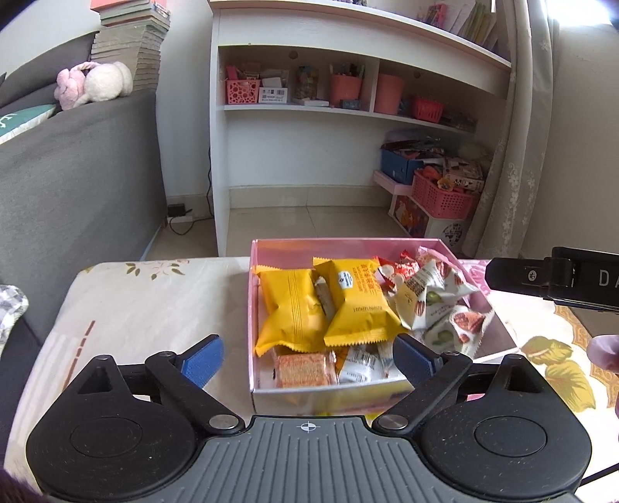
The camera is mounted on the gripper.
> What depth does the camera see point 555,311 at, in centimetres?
It's 33.1 centimetres away.
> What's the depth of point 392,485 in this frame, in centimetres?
That's 4.1 centimetres.
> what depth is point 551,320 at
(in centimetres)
Depth: 31.4 centimetres.
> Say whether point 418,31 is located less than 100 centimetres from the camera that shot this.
yes
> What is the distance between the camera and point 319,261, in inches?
Point 319,261 sits about 12.2 inches away.
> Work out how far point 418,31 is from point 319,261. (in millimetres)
It's about 644 millimetres.
